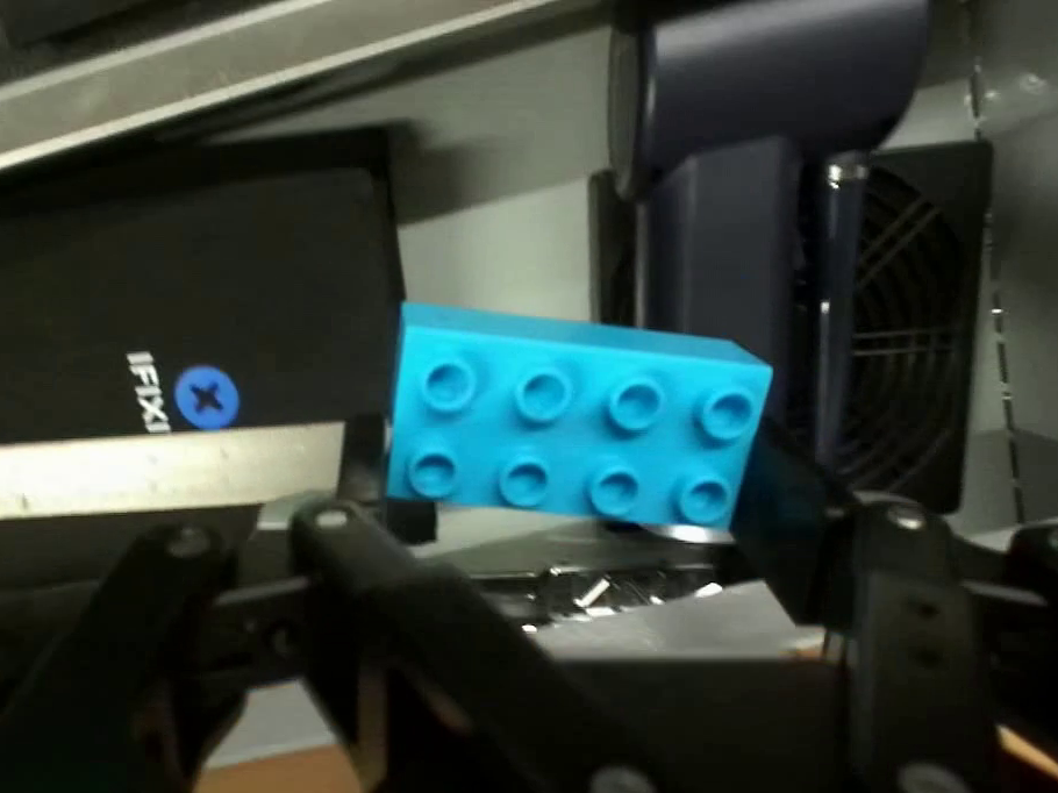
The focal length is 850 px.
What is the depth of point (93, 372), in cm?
31.0
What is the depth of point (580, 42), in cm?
29.9
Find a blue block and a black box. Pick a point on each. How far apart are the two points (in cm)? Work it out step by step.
Blue block: at (574, 424), depth ≈ 15.0 cm
Black box: at (104, 292), depth ≈ 30.3 cm
Difference in the image plane ≈ 14.5 cm
Depth difference = 30.3 − 15.0 = 15.3 cm
Total distance = √(difference in the image plane² + depth difference²) = √(14.5² + 15.3²) = 21.1 cm
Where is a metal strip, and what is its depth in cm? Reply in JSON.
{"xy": [11, 477], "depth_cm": 31.6}
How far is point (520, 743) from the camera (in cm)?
7.2
